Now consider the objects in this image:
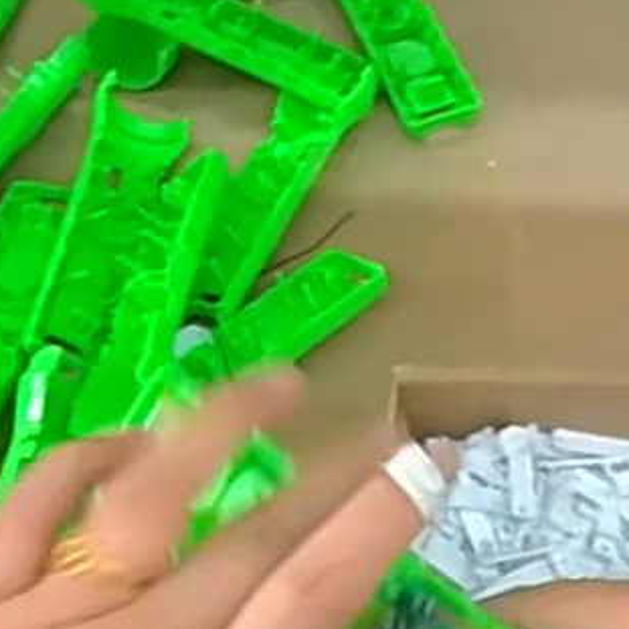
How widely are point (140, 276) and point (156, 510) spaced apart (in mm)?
275

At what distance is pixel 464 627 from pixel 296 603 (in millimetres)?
53

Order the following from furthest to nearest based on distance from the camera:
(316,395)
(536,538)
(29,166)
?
(29,166) → (316,395) → (536,538)

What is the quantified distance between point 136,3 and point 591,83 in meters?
0.255

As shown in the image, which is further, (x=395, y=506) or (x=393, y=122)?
(x=393, y=122)

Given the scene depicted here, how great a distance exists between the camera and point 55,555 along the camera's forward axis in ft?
0.932

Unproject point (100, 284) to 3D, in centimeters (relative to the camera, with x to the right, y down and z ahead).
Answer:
(-10.1, -1.5, 57.9)

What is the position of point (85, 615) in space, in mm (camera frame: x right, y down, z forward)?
(-50, 66, 273)

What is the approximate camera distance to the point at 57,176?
0.641 m

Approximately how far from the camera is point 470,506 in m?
0.474

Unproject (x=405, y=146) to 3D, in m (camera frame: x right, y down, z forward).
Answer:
(0.049, -0.090, 0.642)

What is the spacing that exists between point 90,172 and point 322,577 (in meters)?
0.360

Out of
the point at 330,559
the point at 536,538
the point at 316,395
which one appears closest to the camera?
the point at 330,559

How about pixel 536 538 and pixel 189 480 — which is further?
pixel 536 538

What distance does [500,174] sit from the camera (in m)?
0.623

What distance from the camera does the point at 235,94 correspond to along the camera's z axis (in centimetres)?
66.6

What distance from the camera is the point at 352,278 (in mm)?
559

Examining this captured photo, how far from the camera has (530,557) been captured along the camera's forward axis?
1.551ft

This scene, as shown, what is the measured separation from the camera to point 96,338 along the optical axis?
55.7cm

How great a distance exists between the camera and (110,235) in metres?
0.582

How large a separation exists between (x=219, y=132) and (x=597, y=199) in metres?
0.207

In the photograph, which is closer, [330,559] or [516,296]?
[330,559]

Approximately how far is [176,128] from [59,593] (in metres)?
0.392
